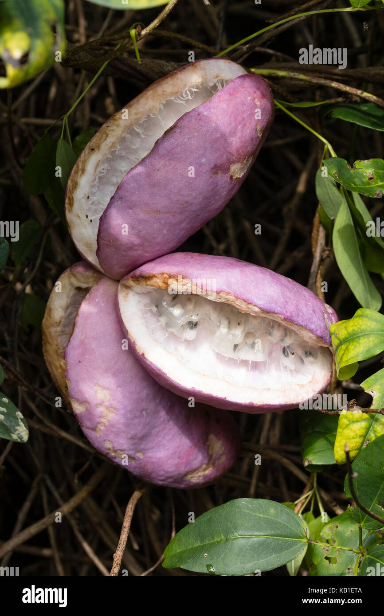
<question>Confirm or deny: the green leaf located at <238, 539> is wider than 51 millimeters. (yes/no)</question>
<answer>no</answer>
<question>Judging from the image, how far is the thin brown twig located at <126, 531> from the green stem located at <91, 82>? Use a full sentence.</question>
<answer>The actual distance between the thin brown twig located at <126, 531> and the green stem located at <91, 82> is close to 171 millimeters.</answer>
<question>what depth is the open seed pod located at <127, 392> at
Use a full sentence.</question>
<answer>The picture puts the open seed pod located at <127, 392> at a depth of 311 millimeters.</answer>
